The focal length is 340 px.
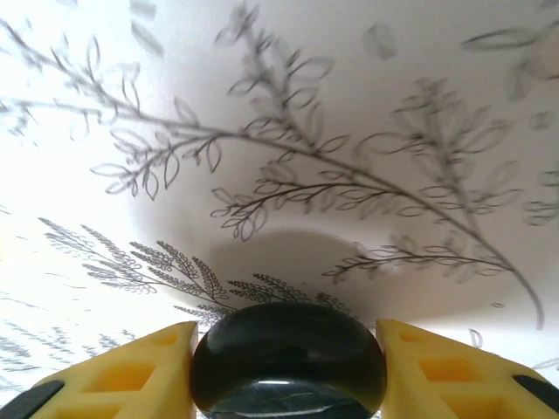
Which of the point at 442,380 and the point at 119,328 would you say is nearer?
the point at 442,380

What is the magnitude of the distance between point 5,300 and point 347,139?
115 millimetres

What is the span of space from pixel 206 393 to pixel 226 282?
0.027 meters

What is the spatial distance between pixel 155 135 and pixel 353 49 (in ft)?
0.129

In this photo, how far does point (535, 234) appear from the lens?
74mm

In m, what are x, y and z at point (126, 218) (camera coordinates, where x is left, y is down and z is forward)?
(0.037, 0.002, 0.080)

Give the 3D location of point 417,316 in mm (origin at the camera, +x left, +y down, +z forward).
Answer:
(-38, 30, 95)

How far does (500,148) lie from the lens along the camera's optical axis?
0.063 metres

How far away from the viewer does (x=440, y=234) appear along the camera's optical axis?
0.076m

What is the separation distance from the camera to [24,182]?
0.247 ft

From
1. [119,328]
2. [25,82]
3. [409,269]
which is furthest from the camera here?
[119,328]

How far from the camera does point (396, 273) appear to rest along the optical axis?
0.279 feet

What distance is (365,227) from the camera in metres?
0.076

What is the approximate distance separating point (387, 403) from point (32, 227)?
0.314 feet

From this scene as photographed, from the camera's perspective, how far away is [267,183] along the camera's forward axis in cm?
7.1

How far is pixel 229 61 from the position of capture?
0.185ft

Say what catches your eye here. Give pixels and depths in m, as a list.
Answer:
- rounded black charging case [288, 375]: 0.071 m
